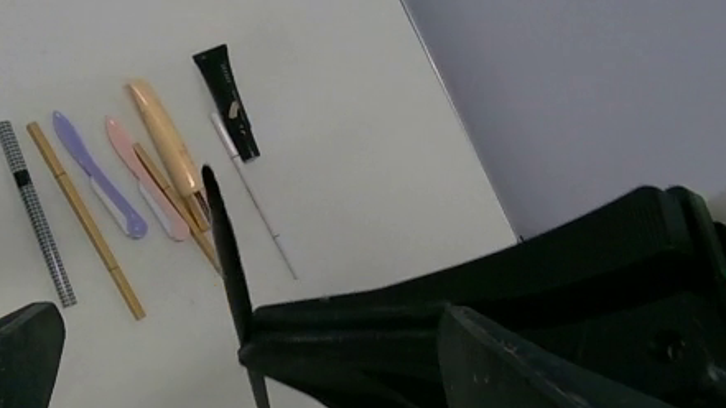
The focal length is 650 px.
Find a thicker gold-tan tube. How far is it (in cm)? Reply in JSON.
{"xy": [165, 143], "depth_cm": 48.2}
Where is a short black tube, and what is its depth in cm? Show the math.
Position in the image: (228, 102)
Opposite edges: (209, 50), (244, 162)
Size in pixels = √((244 - 209)² + (162 - 50)²) = 117 px
Actual size ≈ 9.7 cm
Distance = focal length × actual size / size in pixels = 650 × 9.7 / 117 = 53.9 cm
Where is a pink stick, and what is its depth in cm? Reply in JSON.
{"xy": [148, 180], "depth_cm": 47.2}
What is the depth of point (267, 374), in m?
0.194
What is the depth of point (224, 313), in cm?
48.7
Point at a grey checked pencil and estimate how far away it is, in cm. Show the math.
Position in the image: (37, 214)
Opposite edges: (2, 123), (70, 305)
Size in pixels = √((70 - 2)² + (305 - 123)²) = 194 px
Actual size ≈ 12.7 cm
Distance = focal length × actual size / size in pixels = 650 × 12.7 / 194 = 42.6 cm
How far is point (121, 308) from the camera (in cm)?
44.2
